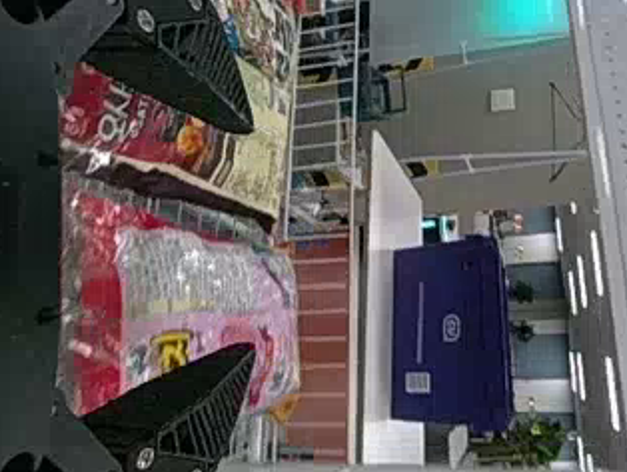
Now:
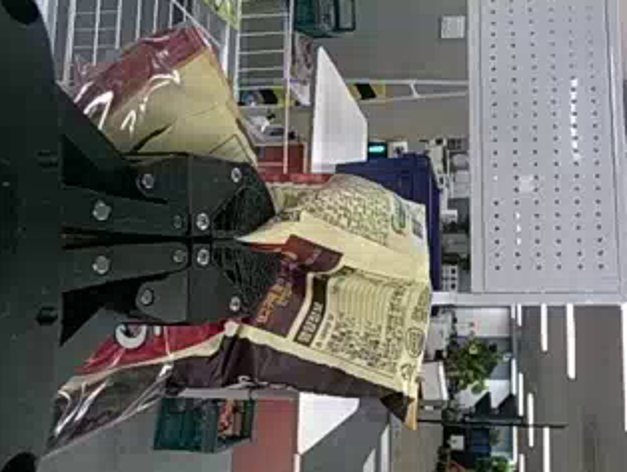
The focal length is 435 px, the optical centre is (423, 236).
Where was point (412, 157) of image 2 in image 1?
[477, 239]
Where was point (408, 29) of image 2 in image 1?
[458, 105]
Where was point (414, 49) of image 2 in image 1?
[465, 123]
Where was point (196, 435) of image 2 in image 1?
out of view
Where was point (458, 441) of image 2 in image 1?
out of view
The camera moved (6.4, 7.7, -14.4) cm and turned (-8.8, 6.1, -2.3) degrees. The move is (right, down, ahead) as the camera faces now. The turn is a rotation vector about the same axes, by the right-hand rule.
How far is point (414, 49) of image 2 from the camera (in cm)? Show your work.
In image 1: (465, 123)
Lens distortion: small
With the camera's turn undone = (465, 123) rotated by (8.8, -6.1, 2.3) degrees = (426, 50)
Shift in x = 426 - 414 = 12 px
Pixels from centre = 426 - 423 = 3 px
Depth = (focal length * move right - pixels from centre * move ahead) / shift = (435 * 6.4 - 3 * (-14.4)) / 12 = (2784 - (-43.2)) / 12 = 2827.2 / 12 = 235.6 cm
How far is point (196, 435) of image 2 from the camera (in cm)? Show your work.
In image 1: out of view, so can't triangulate
Depth by eye: about 160.7 cm
